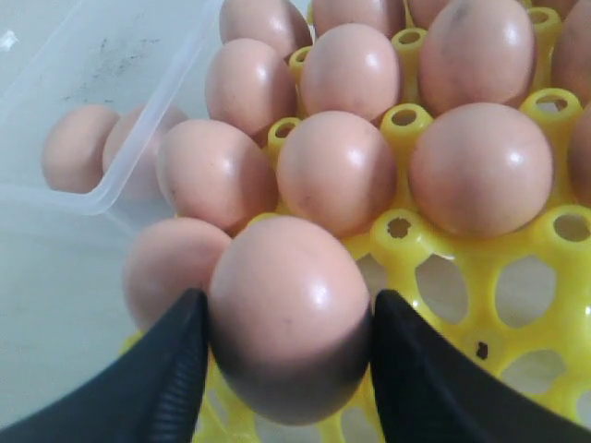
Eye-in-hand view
Query: Give the depth of pixel [435, 348] relative to the camera. I need it in mm. Number only.
Result: 87
Query: Give an estimate of the distance between pixel [73, 278] and pixel [484, 396]. I need it in mm. Number only.
Result: 229
Query: closest to cam between pixel [323, 280] and pixel [73, 278]?
Result: pixel [323, 280]
Query: Depth reading at pixel [484, 396] in mm? Number only.
Result: 72
Query: Estimate the distance between the camera and pixel [199, 307]. I need it in mm. Number only.
Result: 106
Query: What is the distance between pixel [435, 348] and pixel [199, 307], measured point to point in mm? Number only.
Result: 53
Query: How long would a straight line from pixel [323, 280] to pixel [242, 16] be in mm? Number only.
Result: 136
Query: Which is further into the scene, pixel [216, 340] or pixel [242, 16]?
Result: pixel [242, 16]
